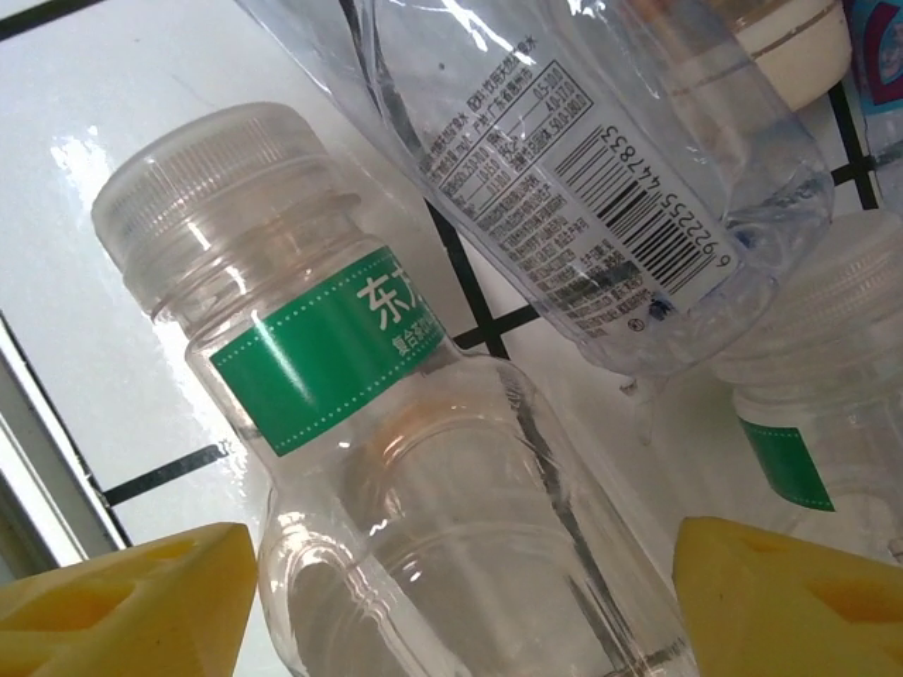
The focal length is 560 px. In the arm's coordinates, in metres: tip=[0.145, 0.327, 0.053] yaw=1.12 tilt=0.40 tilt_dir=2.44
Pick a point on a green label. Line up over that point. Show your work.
Green label: at (339, 339)
Spot straight below the gripper: (443, 472)
Offset right in the picture ≈ -0.019 m
Offset up in the picture ≈ 0.036 m
Picture right, in the arm's axes = (cos(yaw), sin(yaw)) = (cos(1.12), sin(1.12)) = (0.436, 0.900)
Picture up, in the arm's axes = (-sin(yaw), cos(yaw)) = (-0.900, 0.436)
Move = offset right * picture right + offset up * picture up = -0.019 * (0.436, 0.900) + 0.036 * (-0.900, 0.436) = (-0.041, -0.001) m
Target = tip + move = (0.145, 0.327) + (-0.041, -0.001) = (0.104, 0.326) m
Distance to move = sqrt((-0.041)^2 + (-0.001)^2) = 0.041 m
Lined up before the move (within 0.02 m)? 0.041 >= 0.02, so no
